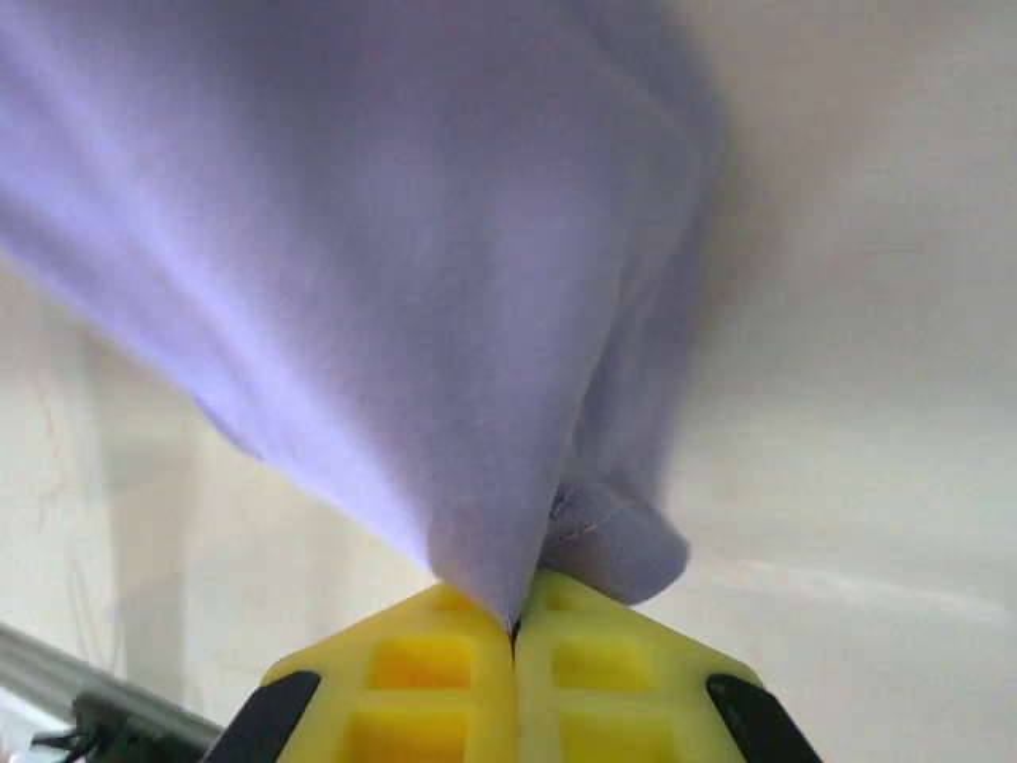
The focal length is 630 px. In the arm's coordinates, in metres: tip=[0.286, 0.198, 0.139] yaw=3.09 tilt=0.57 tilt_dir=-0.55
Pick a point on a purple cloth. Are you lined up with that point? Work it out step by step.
Purple cloth: pixel (393, 229)
Going straight down, the gripper lands at: (706, 416)
Error right in the picture ≈ -0.077 m
Error up in the picture ≈ 0.058 m
Picture right, in the arm's axes = (cos(yaw), sin(yaw)) = (cos(3.09), sin(3.09)) = (-0.999, 0.052)
Picture up, in the arm's axes = (-sin(yaw), cos(yaw)) = (-0.052, -0.999)
Move = error right · picture right + error up · picture up = -0.077 · (-0.999, 0.052) + 0.058 · (-0.052, -0.999) = (0.074, -0.062) m
New position = tip + move = (0.286, 0.198) + (0.074, -0.062) = (0.360, 0.136) m
Distance to move = √(0.074² + (-0.062)²) = 0.097 m
Lined up (within 0.02 m)? 0.097 ≥ 0.02, so no
